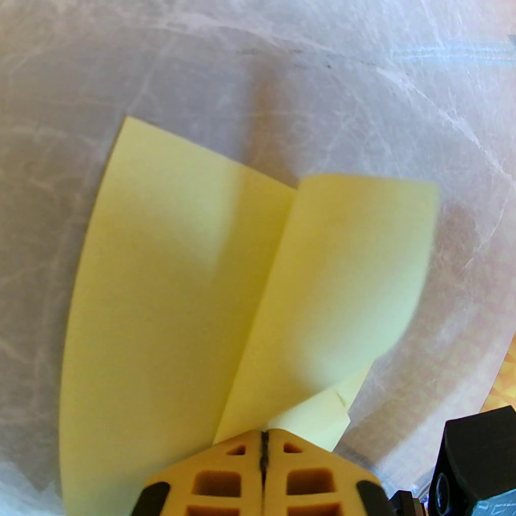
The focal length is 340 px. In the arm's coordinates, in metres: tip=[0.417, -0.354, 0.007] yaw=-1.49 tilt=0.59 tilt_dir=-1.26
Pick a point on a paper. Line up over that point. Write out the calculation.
Paper: pixel (155, 282)
Spot straight below the gripper: (234, 426)
Error right in the image ≈ -0.020 m
Error up in the image ≈ 0.051 m
Image right, in the arm's axes = (cos(yaw), sin(yaw)) = (cos(-1.49), sin(-1.49)) = (0.081, -0.997)
Image up, in the arm's axes = (-sin(yaw), cos(yaw)) = (0.997, 0.081)
Move = error right * image right + error up * image up = -0.020 * (0.081, -0.997) + 0.051 * (0.997, 0.081) = (0.049, 0.024) m
New position = tip + move = (0.417, -0.354) + (0.049, 0.024) = (0.466, -0.330) m
Length of the move = sqrt(0.049^2 + 0.024^2) = 0.055 m
Lined up to begin with (within 0.02 m)? 0.055 >= 0.02, so no
